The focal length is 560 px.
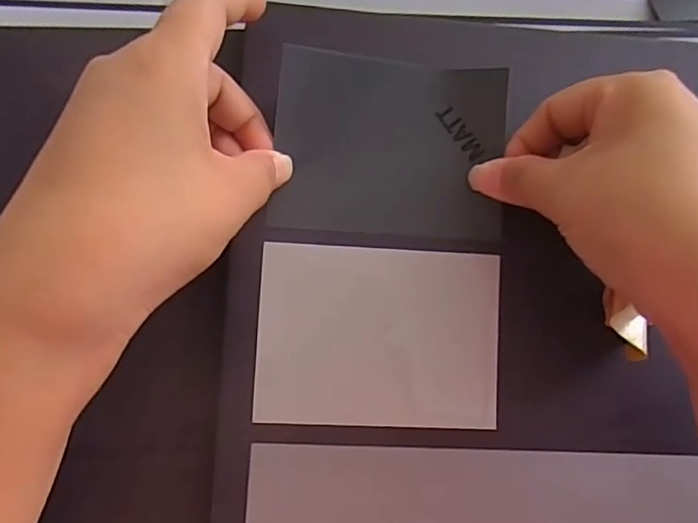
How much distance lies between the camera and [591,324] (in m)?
0.248

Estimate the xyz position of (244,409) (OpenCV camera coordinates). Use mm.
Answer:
(-46, 65, 245)

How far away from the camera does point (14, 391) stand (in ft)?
0.518

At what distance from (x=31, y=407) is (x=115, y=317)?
0.109 feet

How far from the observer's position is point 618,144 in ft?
0.630

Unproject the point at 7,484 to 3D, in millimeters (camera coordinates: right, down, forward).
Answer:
(-100, 65, 167)

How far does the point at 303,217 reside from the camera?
257 mm

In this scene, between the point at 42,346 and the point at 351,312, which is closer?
the point at 42,346

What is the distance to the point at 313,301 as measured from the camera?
0.261m

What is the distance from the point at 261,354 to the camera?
250mm

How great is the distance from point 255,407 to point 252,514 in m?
0.045

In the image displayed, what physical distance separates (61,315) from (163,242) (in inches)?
1.36

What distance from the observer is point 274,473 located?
249 mm

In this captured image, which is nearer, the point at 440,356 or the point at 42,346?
the point at 42,346

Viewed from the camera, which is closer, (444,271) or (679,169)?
(679,169)

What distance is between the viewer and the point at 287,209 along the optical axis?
0.255 m

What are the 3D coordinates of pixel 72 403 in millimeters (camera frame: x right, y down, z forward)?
(-84, 43, 172)

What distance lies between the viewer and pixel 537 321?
256 millimetres

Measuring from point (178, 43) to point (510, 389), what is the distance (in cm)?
19.6

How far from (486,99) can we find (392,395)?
5.71 inches

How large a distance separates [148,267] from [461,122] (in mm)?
161
